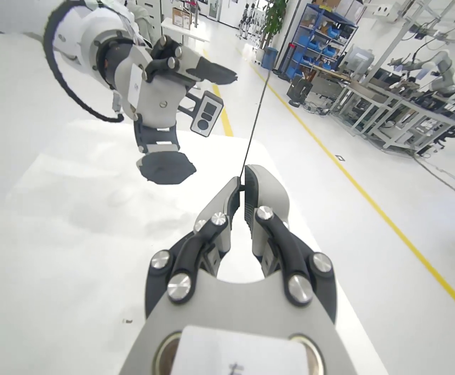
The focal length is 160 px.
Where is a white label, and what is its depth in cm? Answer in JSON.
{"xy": [206, 351], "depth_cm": 4.5}
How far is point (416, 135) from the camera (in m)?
3.139
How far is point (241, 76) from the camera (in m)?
3.627
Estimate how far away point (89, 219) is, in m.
0.280
